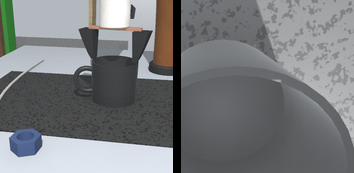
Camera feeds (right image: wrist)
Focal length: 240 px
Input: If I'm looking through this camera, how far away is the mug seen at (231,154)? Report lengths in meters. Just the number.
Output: 0.171
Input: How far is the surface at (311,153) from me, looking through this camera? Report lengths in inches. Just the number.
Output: 5.0
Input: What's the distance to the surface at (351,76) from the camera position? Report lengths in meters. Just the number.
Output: 0.179
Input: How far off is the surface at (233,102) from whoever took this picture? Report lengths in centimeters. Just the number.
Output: 15.9
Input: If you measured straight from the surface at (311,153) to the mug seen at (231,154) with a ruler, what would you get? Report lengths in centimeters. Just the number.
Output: 6.6
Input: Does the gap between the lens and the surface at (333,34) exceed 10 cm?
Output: yes
